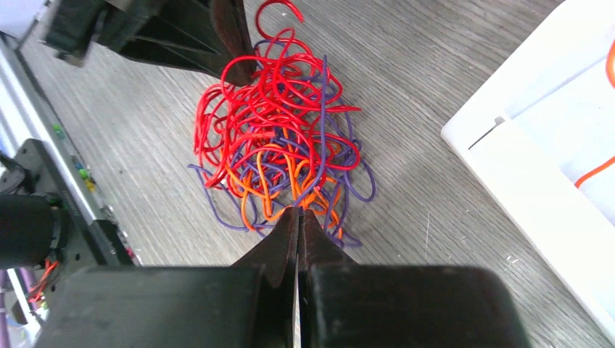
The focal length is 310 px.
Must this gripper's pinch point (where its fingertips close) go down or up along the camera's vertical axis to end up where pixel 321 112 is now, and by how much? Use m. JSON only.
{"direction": "up", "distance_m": 0.053}

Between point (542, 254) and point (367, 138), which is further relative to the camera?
point (367, 138)

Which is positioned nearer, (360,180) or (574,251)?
(574,251)

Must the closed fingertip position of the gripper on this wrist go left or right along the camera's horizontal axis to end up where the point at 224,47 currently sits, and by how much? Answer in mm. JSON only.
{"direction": "left", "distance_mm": 39}

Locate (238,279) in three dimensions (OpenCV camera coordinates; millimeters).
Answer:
(-7, 11, 33)

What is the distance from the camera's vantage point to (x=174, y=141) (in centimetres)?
25.2

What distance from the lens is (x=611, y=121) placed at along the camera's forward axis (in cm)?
14.5

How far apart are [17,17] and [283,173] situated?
1.543 ft

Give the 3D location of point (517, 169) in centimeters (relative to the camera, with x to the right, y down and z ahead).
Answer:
(8.6, -0.3, 12.5)

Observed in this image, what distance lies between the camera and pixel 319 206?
19.1 cm

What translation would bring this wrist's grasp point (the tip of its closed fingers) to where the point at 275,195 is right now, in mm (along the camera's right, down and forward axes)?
(-14, -7, 47)

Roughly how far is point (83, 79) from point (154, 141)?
0.417ft

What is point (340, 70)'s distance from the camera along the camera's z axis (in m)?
0.204

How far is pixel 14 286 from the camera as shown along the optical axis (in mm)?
309

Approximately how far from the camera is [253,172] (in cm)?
19.4

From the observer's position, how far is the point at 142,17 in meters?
0.120

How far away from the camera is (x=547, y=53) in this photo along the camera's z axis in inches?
3.98

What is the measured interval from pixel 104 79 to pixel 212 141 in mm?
154

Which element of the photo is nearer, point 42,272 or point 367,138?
point 367,138

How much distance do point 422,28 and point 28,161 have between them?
1.230ft

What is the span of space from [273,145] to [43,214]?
224 millimetres

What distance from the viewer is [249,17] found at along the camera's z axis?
0.238m

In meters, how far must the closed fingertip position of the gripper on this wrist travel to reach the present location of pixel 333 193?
0.047

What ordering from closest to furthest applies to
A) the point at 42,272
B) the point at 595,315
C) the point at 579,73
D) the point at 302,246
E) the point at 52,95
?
the point at 302,246 → the point at 595,315 → the point at 579,73 → the point at 42,272 → the point at 52,95

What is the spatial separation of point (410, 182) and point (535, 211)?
0.065 meters

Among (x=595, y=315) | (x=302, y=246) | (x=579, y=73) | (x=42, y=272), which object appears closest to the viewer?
(x=302, y=246)

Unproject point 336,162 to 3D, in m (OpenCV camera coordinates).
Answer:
(0.020, -0.009, 0.193)
